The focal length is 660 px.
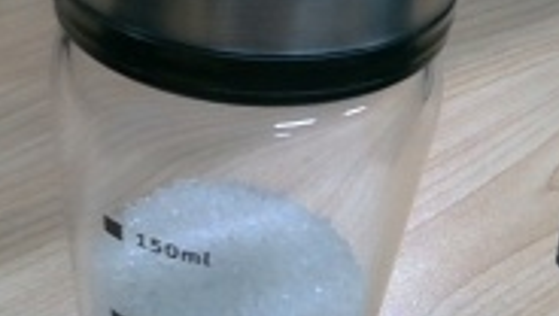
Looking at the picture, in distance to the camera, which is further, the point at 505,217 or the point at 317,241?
the point at 505,217

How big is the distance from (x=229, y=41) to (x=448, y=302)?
0.100 meters

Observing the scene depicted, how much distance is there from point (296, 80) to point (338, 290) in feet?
0.108

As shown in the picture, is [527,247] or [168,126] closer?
[168,126]

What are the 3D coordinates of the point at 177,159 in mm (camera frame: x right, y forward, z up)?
(-11, 70, 0)

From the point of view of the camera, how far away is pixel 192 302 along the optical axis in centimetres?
8.2

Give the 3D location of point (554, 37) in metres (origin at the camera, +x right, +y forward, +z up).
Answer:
(0.093, 0.241, 0.042)

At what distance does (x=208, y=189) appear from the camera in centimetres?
7.2

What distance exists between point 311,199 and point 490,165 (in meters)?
0.119

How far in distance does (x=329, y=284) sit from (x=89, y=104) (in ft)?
0.120

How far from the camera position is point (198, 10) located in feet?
0.193

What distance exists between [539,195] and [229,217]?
4.75 inches

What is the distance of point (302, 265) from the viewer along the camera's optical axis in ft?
0.263

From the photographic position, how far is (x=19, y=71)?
19.5cm

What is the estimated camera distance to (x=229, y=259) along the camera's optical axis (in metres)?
0.077

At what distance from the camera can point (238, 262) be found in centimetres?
7.7

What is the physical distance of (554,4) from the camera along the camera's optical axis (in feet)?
0.862

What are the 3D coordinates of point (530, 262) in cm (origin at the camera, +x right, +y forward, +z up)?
(5.3, 15.5, -2.2)

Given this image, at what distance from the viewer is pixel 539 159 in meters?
0.186

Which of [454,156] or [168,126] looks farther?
[454,156]
